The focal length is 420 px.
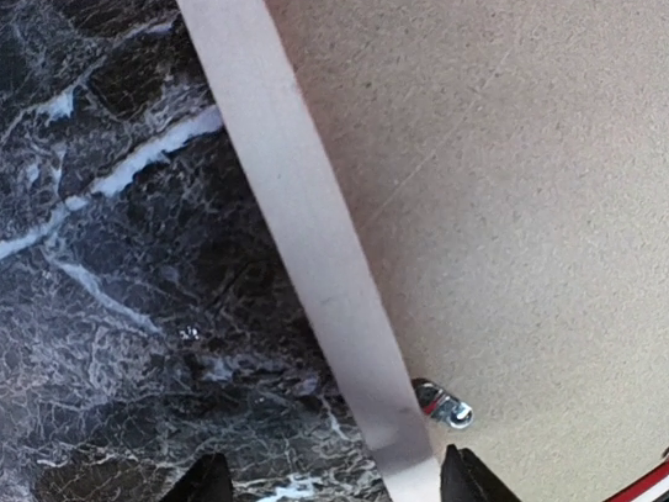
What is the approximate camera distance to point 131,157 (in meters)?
0.09

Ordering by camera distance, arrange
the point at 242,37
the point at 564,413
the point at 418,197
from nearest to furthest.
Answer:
the point at 242,37 → the point at 418,197 → the point at 564,413

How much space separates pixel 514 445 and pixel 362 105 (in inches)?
4.16

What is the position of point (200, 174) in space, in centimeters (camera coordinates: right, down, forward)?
(-3.2, -1.8, 9.6)

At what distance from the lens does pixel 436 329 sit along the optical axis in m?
0.10

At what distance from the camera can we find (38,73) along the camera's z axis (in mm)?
83

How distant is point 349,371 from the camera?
89mm

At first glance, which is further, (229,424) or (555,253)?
(229,424)

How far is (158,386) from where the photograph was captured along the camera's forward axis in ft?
0.36

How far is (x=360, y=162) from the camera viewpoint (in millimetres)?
87

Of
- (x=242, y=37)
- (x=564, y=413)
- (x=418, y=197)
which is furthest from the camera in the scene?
(x=564, y=413)

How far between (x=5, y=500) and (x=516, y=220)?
0.725ft

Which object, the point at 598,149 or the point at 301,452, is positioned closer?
the point at 598,149

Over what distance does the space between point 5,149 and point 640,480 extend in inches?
10.19

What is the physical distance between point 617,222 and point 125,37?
0.13 metres

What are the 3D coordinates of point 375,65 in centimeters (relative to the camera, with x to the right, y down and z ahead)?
(0.9, -3.8, 8.2)

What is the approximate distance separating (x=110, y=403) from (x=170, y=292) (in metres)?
0.04

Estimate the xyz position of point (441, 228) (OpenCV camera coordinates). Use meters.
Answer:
(0.024, -0.005, 0.092)

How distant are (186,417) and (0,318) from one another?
0.07 m

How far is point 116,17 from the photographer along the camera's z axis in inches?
3.22

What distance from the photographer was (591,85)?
0.09 metres

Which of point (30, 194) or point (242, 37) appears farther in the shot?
point (30, 194)

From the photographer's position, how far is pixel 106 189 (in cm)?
9.4
